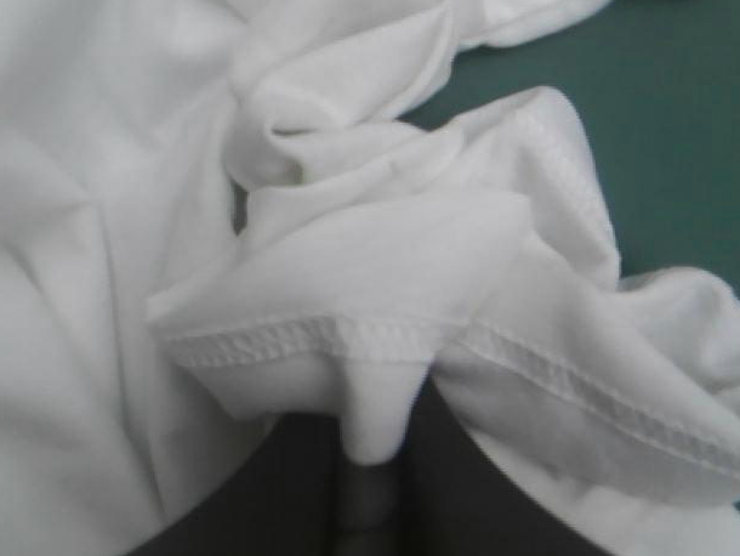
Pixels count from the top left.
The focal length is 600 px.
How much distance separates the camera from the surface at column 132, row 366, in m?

0.129 meters.

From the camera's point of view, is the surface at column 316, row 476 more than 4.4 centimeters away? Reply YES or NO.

YES.

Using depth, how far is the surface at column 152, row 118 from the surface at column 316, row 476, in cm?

9.1 centimeters.

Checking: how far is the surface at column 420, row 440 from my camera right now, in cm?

9.0 centimeters.

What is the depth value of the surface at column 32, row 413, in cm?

11.8 centimeters.

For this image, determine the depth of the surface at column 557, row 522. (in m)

0.071 meters.

